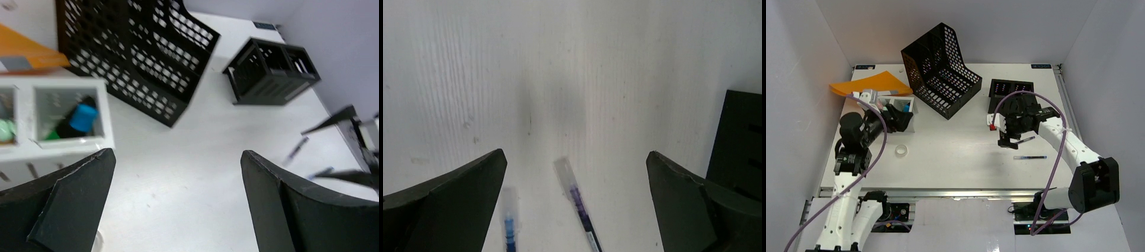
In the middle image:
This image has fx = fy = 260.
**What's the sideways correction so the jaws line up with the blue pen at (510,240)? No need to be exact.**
7 cm left

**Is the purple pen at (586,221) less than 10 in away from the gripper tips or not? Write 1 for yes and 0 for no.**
1

